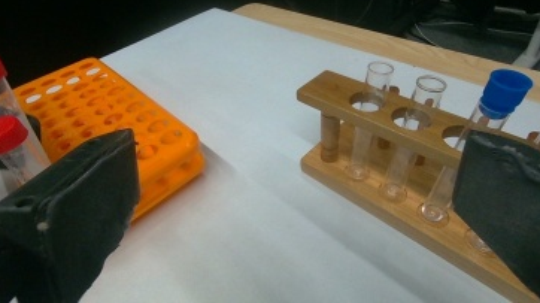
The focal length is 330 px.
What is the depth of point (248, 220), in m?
0.251
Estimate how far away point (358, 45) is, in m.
0.485
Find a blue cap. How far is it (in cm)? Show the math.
Position in the image: (509, 84)
Opposite edges: (488, 82), (518, 104)
Apparent span = sqrt((518 - 488)^2 + (104 - 82)^2) = 37 px
Real span ≈ 1.6 cm
Distance from the camera = focal length * real span / apparent span = 330 * 1.6 / 37 = 14.3 cm
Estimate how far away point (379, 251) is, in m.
0.218
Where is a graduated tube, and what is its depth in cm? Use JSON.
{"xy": [379, 70], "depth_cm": 19.2}
